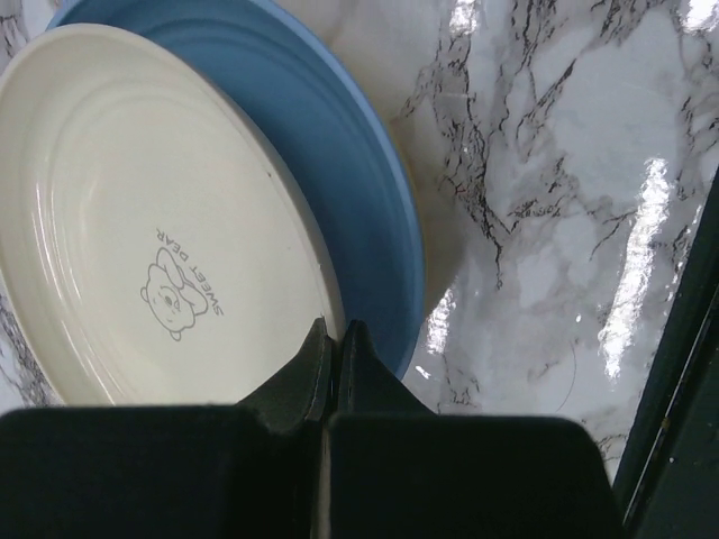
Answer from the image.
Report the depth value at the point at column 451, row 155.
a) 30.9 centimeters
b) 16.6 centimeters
b
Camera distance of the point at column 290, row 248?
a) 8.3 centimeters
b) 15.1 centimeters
b
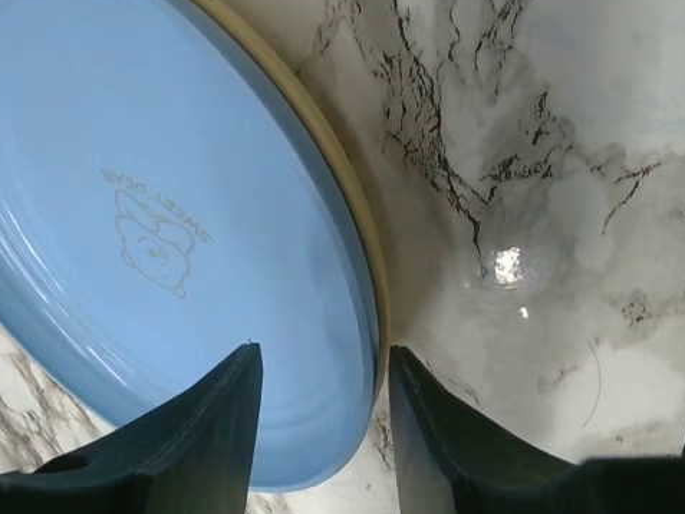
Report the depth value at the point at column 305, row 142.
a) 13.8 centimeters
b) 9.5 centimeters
a
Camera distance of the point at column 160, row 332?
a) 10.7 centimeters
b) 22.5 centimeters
b
